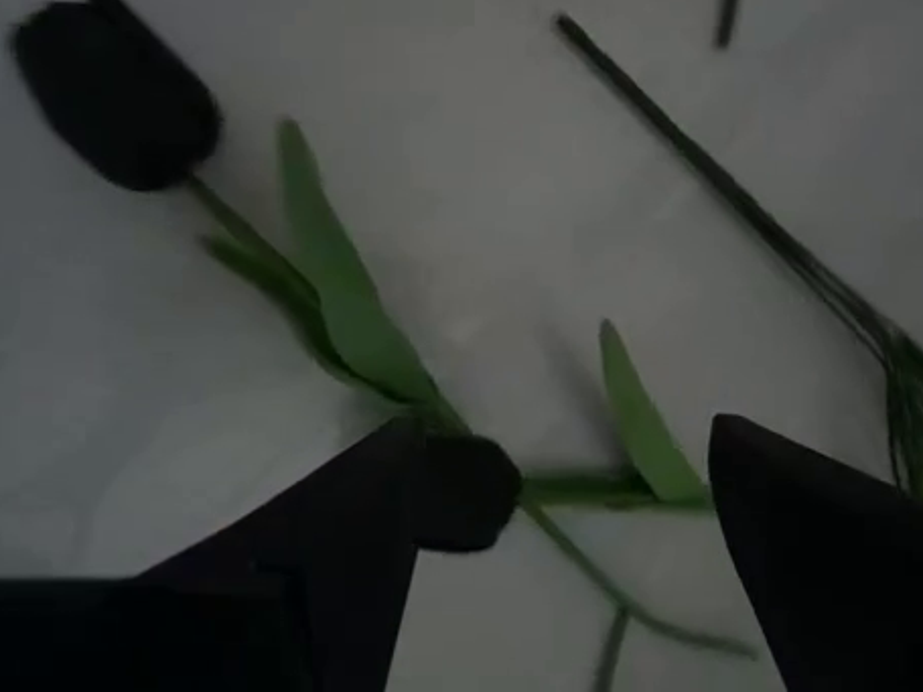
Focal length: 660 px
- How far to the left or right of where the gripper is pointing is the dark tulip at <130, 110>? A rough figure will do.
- 10 centimeters left.
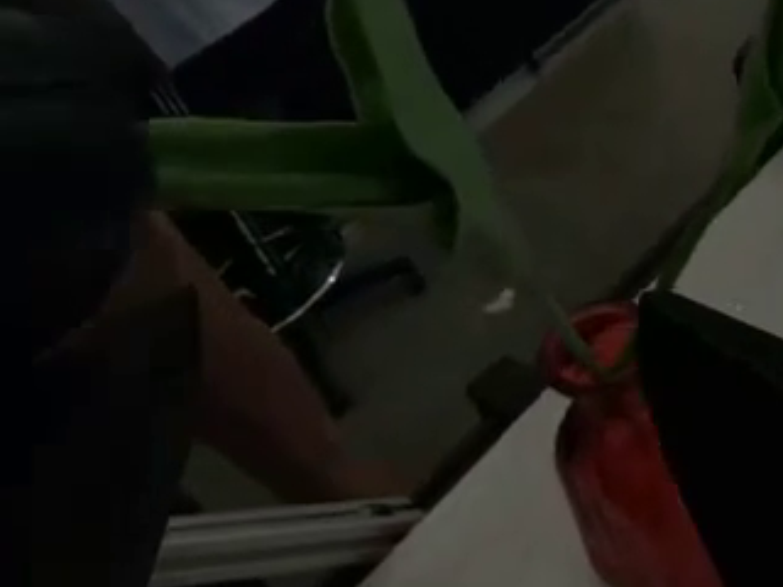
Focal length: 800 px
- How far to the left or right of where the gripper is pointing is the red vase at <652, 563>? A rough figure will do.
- 8 centimeters right.
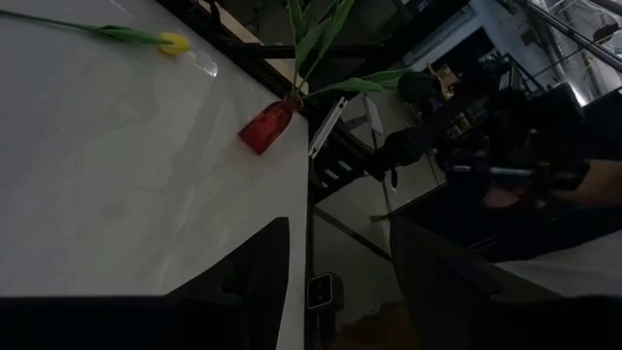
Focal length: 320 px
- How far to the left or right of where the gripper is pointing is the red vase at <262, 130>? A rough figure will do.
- 9 centimeters left.
